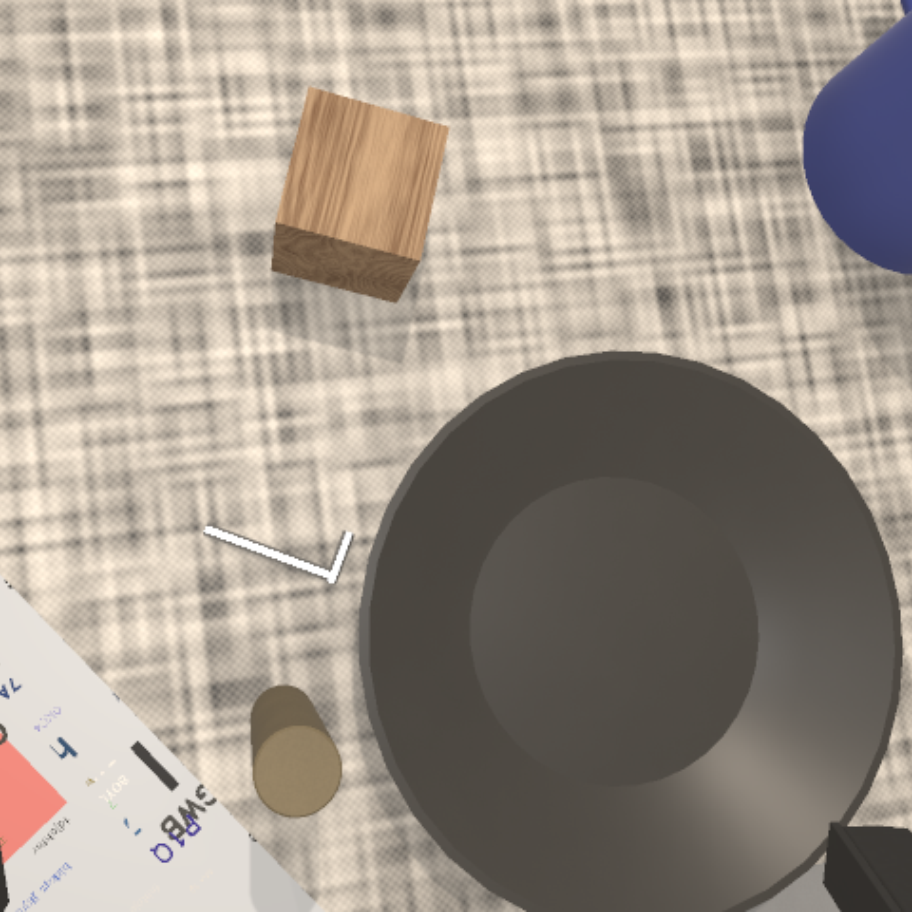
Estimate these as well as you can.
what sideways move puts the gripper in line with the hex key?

3.8 cm to the left.

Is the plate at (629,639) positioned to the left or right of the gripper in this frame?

Right.

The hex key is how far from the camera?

29.5 cm.

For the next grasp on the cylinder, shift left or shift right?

Left.

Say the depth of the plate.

31.0 cm.

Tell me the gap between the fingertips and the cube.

20.4 cm.

